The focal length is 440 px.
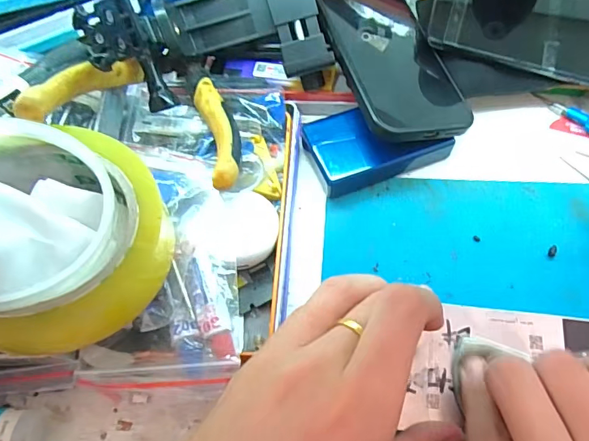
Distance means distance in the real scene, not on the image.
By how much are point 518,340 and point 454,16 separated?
8.46 inches

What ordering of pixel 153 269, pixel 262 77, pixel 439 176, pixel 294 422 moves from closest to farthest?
pixel 294 422 → pixel 153 269 → pixel 439 176 → pixel 262 77

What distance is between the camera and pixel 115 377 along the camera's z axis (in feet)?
0.72

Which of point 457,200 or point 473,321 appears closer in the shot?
point 473,321

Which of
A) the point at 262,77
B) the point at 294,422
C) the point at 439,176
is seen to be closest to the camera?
the point at 294,422

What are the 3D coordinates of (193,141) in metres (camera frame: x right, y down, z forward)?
(-0.061, -0.049, 0.288)

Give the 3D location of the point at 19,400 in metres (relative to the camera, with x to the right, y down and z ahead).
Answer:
(-0.140, 0.094, 0.244)

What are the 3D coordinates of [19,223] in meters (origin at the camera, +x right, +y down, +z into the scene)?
(-0.112, 0.002, 0.198)

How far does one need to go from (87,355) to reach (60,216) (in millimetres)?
68

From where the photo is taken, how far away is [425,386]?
21.9 centimetres

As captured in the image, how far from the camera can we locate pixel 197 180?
25.7cm

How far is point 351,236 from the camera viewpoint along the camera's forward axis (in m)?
0.27

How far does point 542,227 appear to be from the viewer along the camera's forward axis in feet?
0.84

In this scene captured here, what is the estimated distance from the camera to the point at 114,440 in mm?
227

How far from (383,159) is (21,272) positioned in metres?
0.19

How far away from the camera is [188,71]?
30.6 cm

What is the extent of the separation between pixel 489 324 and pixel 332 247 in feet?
0.33

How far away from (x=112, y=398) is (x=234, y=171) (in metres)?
0.13

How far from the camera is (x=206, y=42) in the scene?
0.31m

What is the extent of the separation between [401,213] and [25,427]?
222 mm

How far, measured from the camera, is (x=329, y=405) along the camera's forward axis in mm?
148

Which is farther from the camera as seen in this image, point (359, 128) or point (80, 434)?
point (359, 128)

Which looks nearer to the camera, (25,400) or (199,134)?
(25,400)
